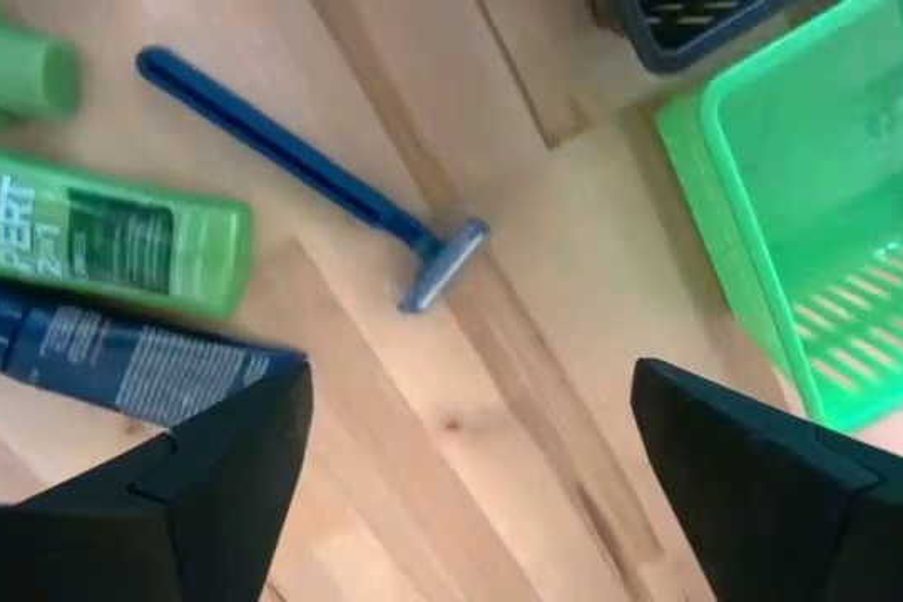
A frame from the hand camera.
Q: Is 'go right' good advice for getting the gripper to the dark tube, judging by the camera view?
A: no
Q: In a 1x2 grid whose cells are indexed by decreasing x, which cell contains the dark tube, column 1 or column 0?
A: column 1
